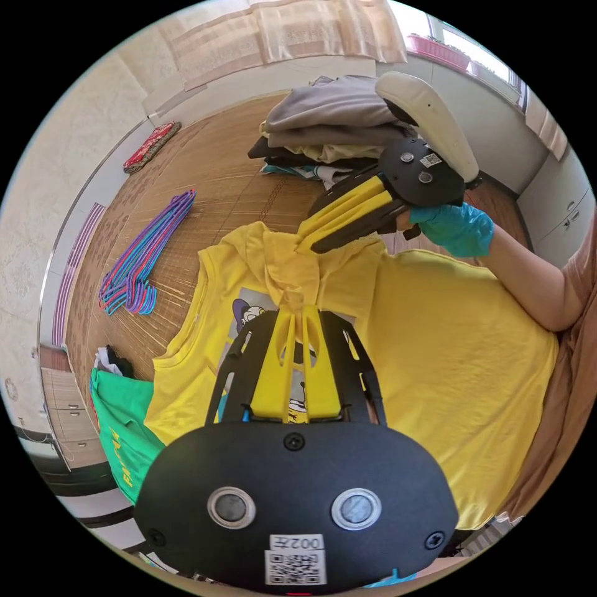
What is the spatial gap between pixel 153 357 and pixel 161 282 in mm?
218

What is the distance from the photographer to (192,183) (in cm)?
53.9

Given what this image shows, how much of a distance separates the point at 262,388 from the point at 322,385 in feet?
0.084

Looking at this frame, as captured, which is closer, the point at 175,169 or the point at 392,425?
the point at 392,425

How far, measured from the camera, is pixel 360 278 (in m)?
0.293

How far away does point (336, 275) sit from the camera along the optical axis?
30.3cm

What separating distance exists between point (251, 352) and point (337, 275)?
9.73 inches

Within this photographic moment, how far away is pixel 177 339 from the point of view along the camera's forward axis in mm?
342

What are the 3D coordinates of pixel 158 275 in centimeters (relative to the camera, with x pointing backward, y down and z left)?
(-43.0, -8.5, 43.7)

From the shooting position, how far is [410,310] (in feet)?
0.842

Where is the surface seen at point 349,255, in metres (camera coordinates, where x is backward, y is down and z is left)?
(-0.302, -0.087, -0.089)

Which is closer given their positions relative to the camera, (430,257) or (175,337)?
(430,257)

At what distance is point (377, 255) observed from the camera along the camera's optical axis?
29.4 centimetres

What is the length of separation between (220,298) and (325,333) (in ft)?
1.003

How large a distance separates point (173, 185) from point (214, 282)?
0.698 metres

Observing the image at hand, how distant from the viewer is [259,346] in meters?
0.088

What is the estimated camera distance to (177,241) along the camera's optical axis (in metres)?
0.451

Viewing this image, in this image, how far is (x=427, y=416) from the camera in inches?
8.13

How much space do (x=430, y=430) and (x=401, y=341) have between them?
16.8 centimetres

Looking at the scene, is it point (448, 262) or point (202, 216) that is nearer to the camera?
point (448, 262)

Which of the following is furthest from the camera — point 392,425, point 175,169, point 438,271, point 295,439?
point 175,169

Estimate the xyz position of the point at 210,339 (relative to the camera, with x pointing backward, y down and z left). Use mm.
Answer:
(-321, 72, 180)

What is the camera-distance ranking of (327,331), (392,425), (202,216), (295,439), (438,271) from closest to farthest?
(295,439) < (327,331) < (392,425) < (438,271) < (202,216)
